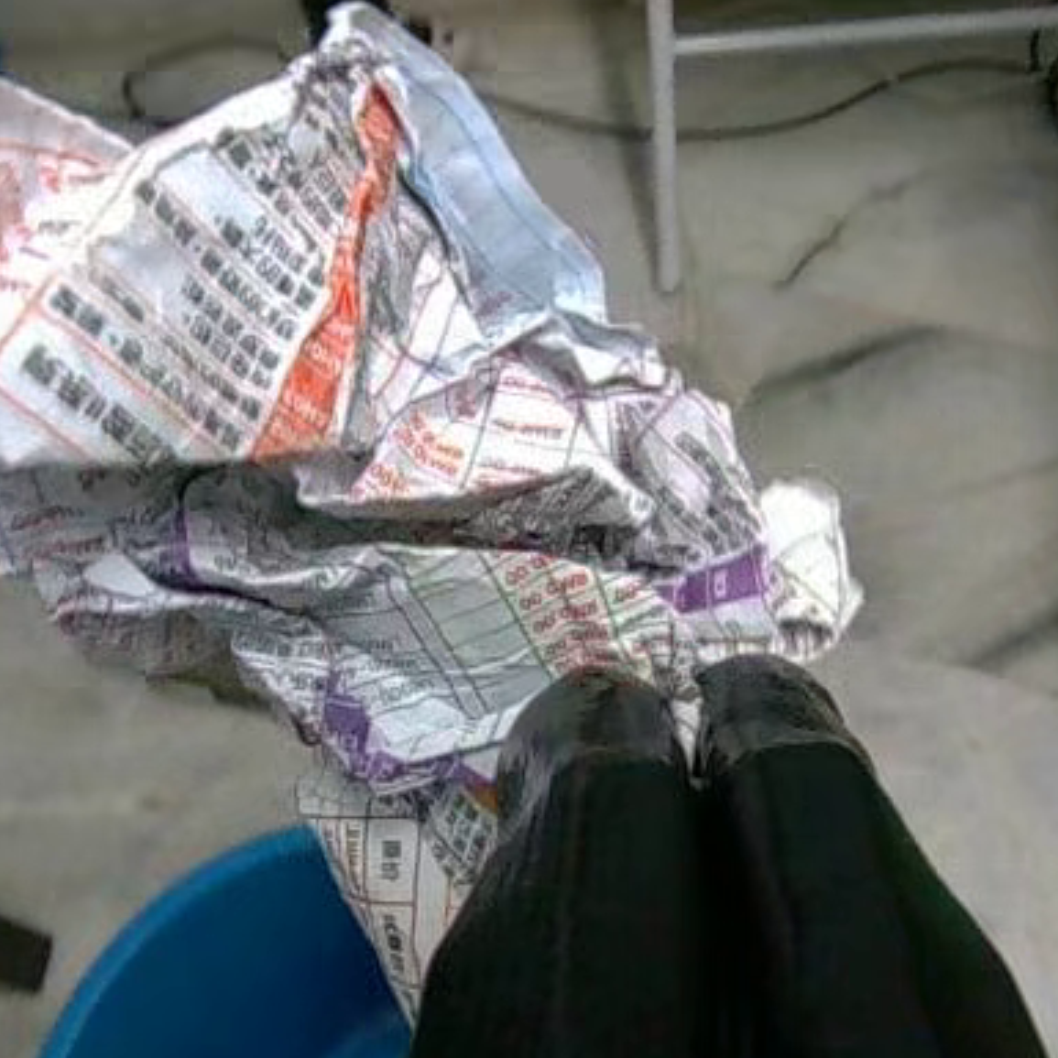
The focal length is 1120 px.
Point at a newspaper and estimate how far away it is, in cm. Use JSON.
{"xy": [270, 380], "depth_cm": 9.8}
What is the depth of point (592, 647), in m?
0.111
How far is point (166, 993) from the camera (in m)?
0.505
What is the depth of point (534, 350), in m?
0.117
